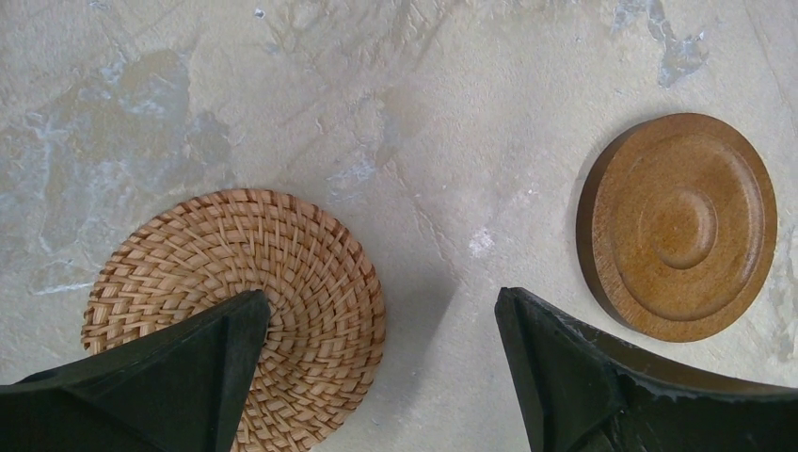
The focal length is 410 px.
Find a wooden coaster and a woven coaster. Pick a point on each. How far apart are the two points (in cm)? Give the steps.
Wooden coaster: at (677, 212), depth ≈ 19.6 cm
Woven coaster: at (239, 240), depth ≈ 15.2 cm
Gap across the image ≈ 19.6 cm
Depth gap = 19.6 − 15.2 = 4.4 cm
Straight-line distance = √(gap across the image² + depth gap²) = √(19.6² + 4.4²) = 20.1 cm
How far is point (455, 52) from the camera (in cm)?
17.3
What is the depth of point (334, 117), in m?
0.162
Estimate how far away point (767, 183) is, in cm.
20.3
